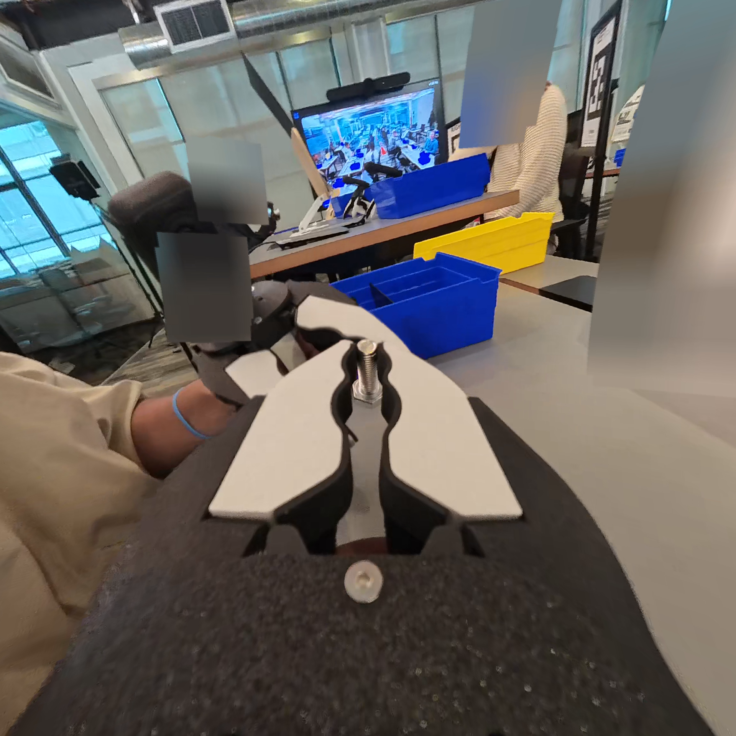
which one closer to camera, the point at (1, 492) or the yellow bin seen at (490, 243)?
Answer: The point at (1, 492).
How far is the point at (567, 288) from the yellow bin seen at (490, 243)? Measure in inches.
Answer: Somewhere around 7.3 inches.
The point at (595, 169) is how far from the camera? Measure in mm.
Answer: Maybe 936 millimetres.
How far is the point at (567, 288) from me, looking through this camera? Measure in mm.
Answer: The depth is 560 millimetres.
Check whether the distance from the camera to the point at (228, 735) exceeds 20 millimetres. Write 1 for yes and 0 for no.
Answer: 1
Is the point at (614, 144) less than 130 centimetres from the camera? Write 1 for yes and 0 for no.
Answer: 0
